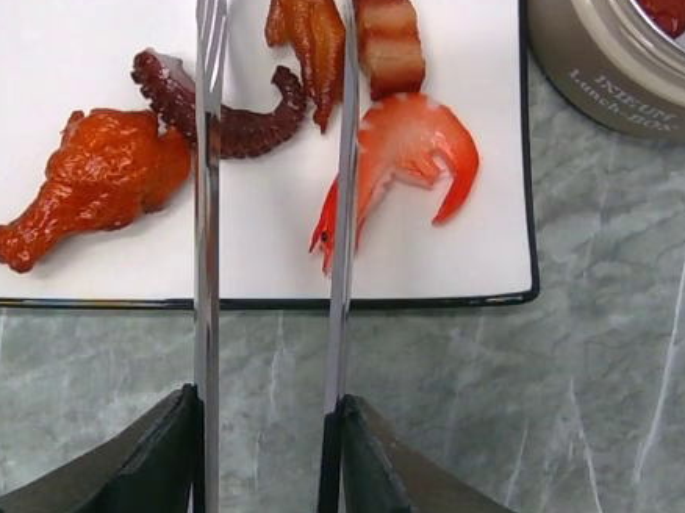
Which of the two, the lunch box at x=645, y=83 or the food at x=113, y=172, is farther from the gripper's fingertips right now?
the lunch box
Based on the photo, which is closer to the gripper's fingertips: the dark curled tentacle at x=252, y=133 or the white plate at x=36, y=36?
the dark curled tentacle
